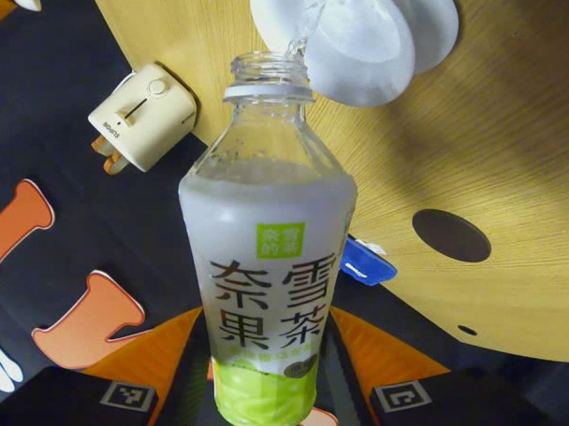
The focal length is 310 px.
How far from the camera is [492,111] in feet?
0.482

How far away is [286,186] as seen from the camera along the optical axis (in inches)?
3.16

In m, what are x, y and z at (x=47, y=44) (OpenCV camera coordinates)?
(-0.488, -0.385, 0.374)

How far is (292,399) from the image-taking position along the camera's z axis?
116 mm

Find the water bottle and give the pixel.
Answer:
(266, 237)

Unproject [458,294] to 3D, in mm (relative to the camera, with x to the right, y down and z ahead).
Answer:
(288, 160, 422)

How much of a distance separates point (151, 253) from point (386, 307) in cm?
53.3

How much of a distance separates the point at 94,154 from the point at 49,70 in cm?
23.6

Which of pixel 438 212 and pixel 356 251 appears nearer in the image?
pixel 438 212

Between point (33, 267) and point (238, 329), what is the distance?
0.600 metres

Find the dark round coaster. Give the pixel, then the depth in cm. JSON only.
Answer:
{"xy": [451, 236], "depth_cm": 30.7}

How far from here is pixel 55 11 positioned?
1.181 feet

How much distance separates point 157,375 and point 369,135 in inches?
10.13

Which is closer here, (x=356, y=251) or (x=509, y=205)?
(x=509, y=205)

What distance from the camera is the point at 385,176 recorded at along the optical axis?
30.0 cm

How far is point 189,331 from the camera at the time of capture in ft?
0.375

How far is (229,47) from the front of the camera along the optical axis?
27.1 cm

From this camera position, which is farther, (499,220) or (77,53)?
(77,53)

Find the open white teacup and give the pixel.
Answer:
(353, 37)

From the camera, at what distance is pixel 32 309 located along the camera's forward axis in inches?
17.22
